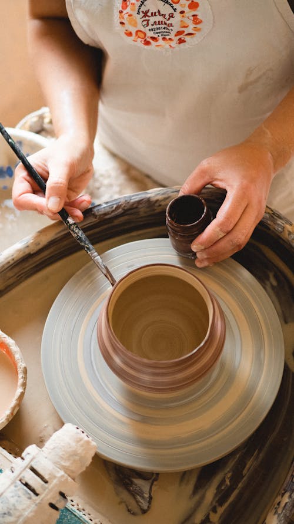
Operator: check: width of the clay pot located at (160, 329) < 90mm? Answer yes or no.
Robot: no
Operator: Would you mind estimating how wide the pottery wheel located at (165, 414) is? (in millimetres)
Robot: About 296mm across.
